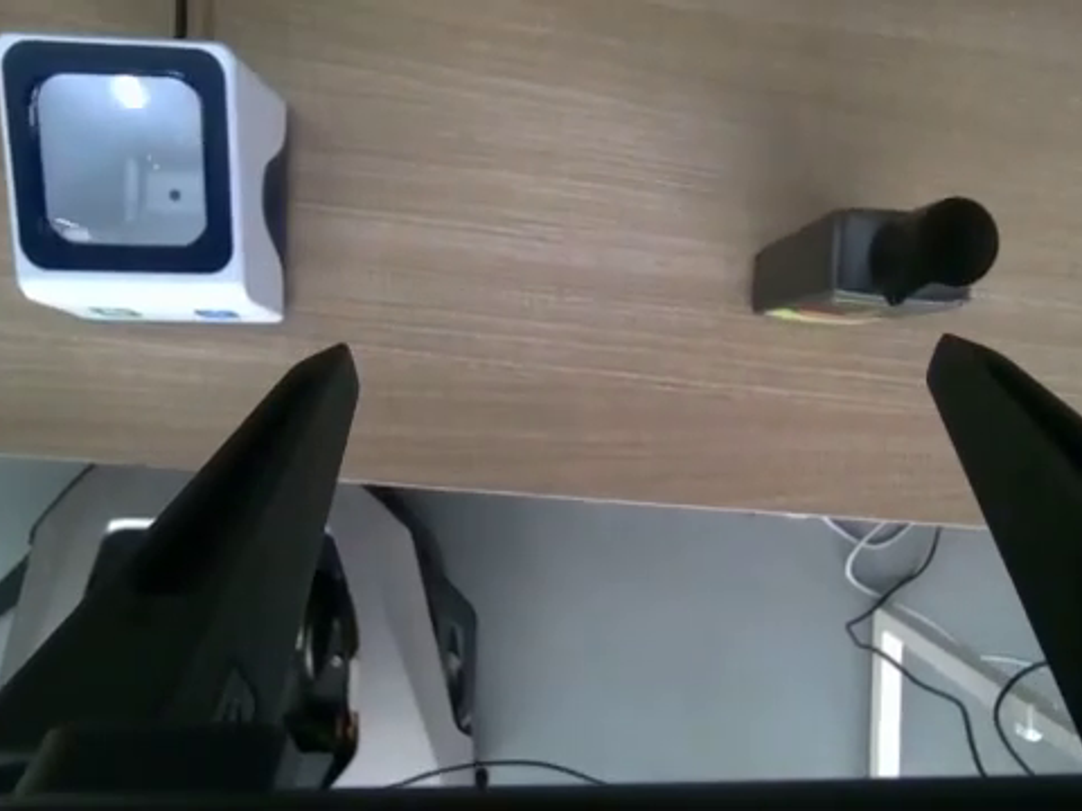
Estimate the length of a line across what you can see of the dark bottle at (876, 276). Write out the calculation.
Physical size ~ 4.1 cm
Endpoints: (868, 209), (881, 316)
Size in pixels = sqrt((881 - 868)**2 + (316 - 209)**2) = 108 px
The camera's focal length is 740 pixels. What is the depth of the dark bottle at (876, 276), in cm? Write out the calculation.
Distance from the camera = focal length * physical size / size in pixels = 740 * 4.1 / 108 = 28.1 cm
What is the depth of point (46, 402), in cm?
34.5
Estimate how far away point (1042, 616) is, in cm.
9.4
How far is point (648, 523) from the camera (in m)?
1.126
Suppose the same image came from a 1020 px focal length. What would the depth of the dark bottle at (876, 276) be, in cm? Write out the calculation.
Distance from the camera = focal length * physical size / size in pixels = 1020 * 4.1 / 108 = 38.7 cm
